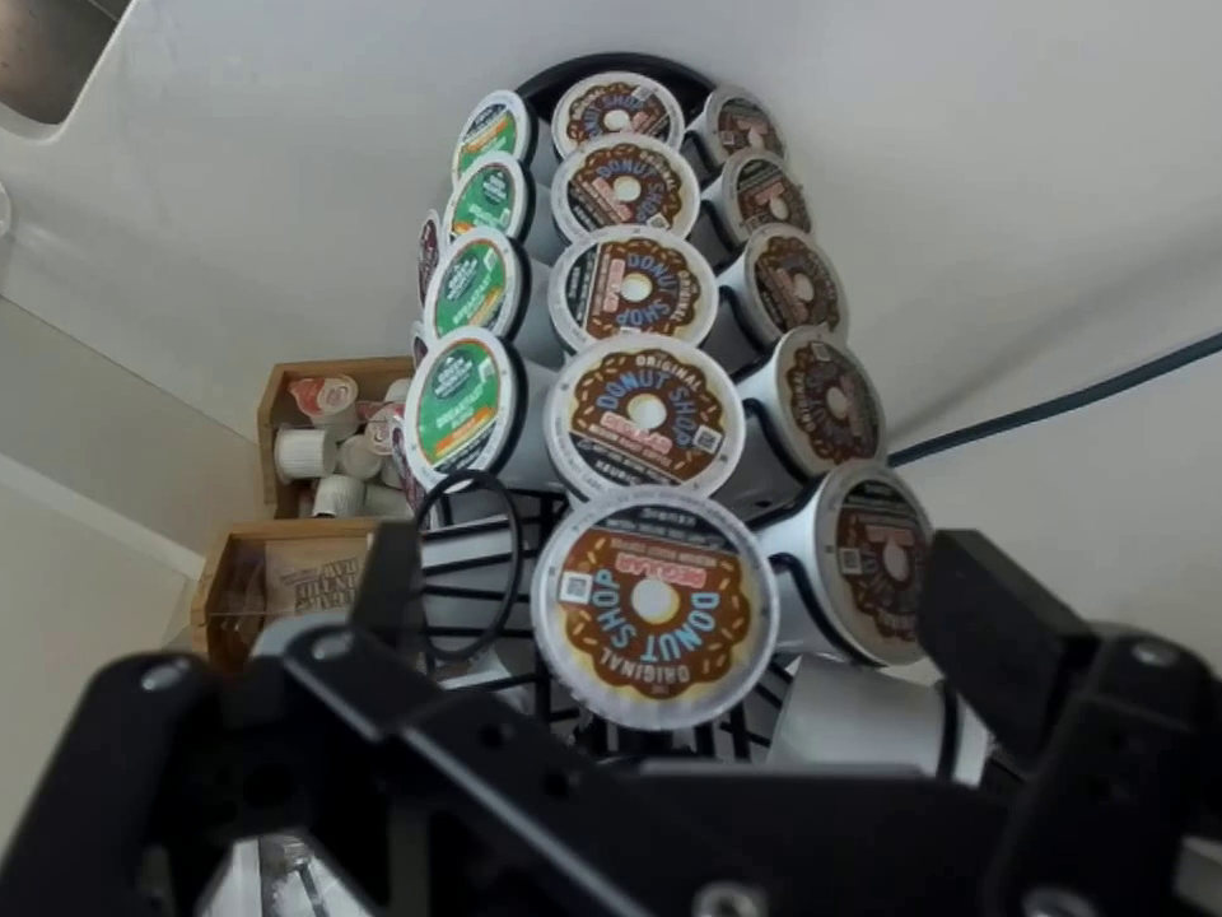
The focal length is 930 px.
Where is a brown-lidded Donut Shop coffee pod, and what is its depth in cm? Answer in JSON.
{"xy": [625, 180], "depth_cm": 32.1}
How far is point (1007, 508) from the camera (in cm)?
61.5
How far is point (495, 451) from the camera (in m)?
0.260
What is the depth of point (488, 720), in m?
0.094
